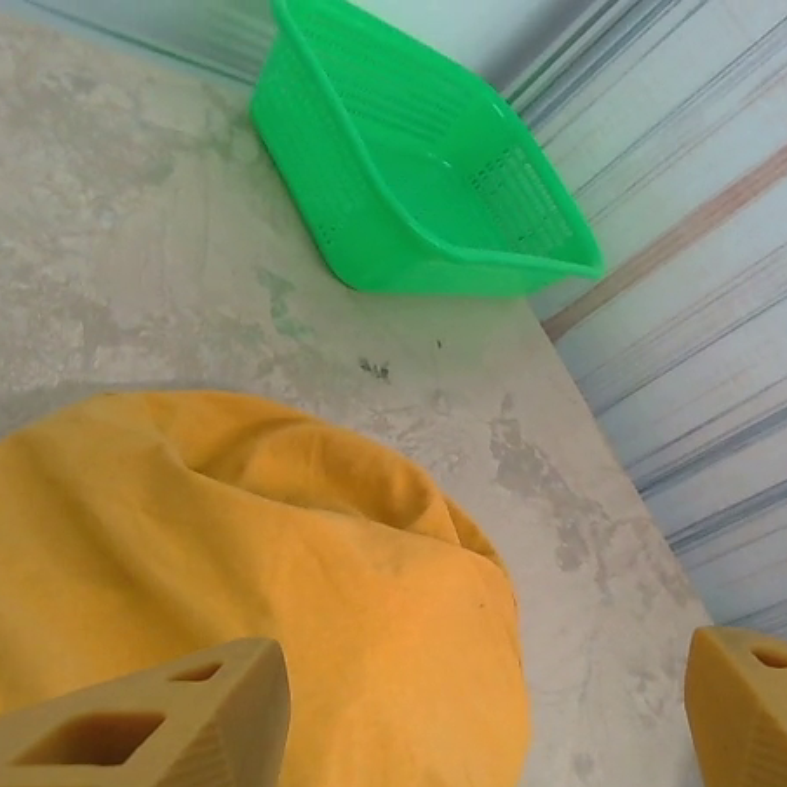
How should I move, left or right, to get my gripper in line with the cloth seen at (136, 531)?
left
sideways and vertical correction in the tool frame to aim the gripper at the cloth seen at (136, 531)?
117 mm left, then 64 mm down
